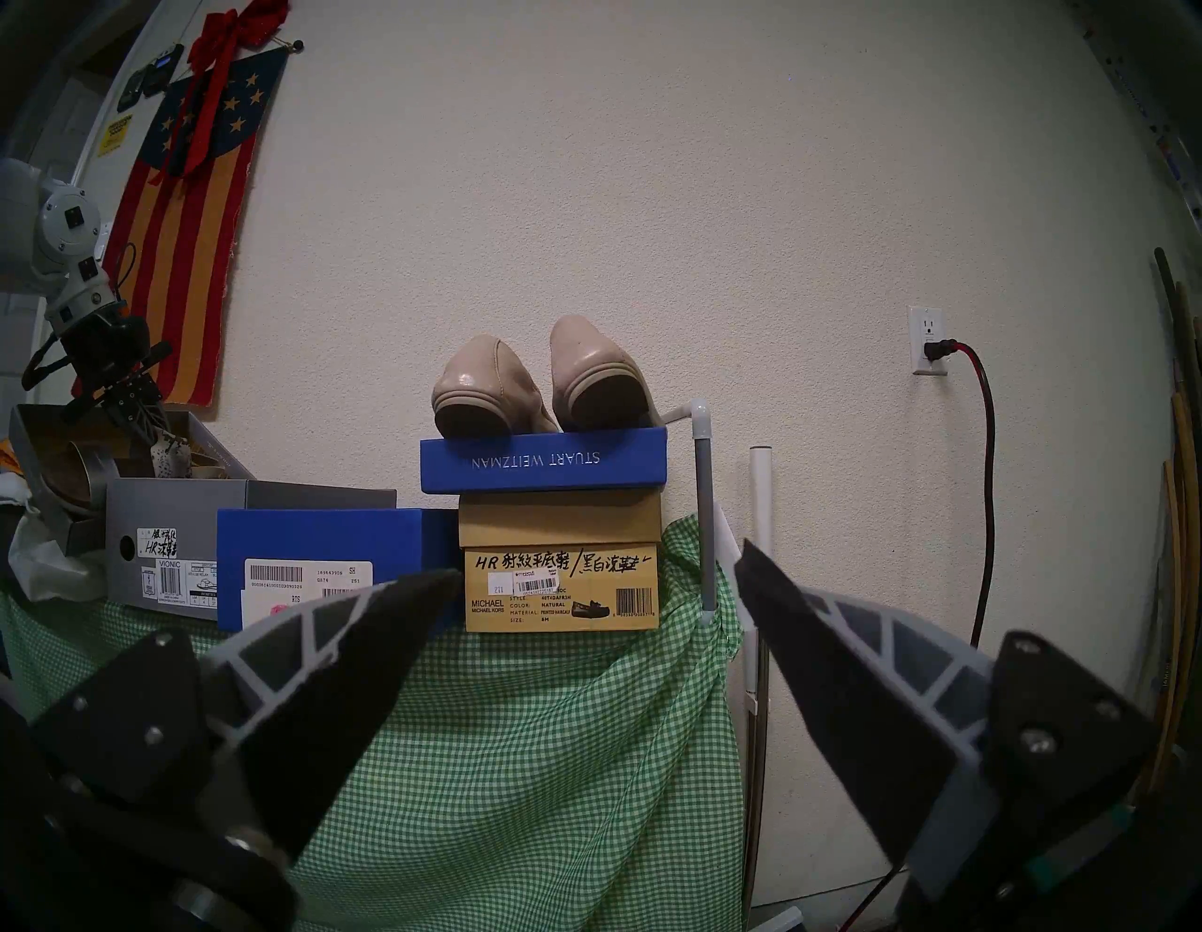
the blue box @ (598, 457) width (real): 4 cm
